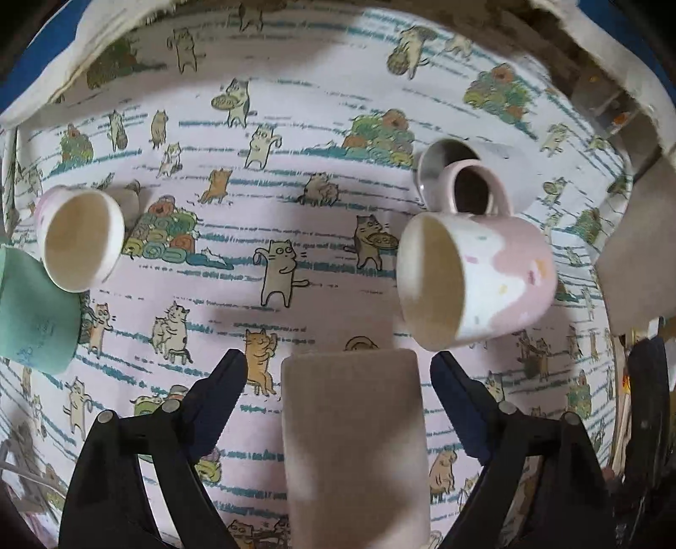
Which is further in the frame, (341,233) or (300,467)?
(341,233)

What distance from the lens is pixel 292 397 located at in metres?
0.09

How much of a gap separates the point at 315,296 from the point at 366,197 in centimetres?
10.3

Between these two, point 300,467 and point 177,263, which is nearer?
point 300,467

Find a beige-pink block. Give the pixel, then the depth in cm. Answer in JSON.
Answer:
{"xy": [355, 443], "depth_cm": 8.4}

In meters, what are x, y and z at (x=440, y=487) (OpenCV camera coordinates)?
(0.074, 0.147, 0.132)

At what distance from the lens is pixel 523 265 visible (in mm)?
115

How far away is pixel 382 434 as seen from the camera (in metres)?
0.09

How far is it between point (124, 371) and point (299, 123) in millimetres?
261

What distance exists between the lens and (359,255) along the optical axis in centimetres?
19.6

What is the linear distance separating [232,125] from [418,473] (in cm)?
29.8

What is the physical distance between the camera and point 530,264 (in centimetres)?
11.6

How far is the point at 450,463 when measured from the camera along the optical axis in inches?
5.53

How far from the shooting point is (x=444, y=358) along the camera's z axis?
97 mm

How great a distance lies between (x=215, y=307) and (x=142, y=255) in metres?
0.08

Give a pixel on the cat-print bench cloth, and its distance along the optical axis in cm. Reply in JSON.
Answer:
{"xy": [295, 126], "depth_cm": 21.9}

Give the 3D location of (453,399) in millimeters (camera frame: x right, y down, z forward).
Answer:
(43, 43, 82)

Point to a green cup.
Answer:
(33,308)

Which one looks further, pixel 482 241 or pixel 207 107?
pixel 207 107

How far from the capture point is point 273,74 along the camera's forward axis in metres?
0.17
